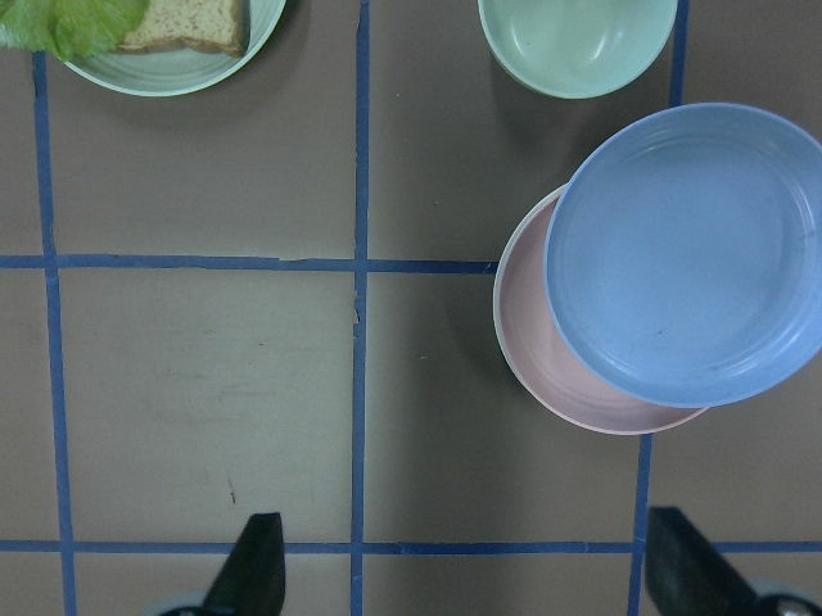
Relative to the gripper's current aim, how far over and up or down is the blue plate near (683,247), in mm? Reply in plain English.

Go 172 mm to the right and 72 mm up.

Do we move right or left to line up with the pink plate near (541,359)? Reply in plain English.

Right, no doubt.

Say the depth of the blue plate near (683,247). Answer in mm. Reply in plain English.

Approximately 413 mm.

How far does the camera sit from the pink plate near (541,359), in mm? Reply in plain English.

About 474 mm from the camera.

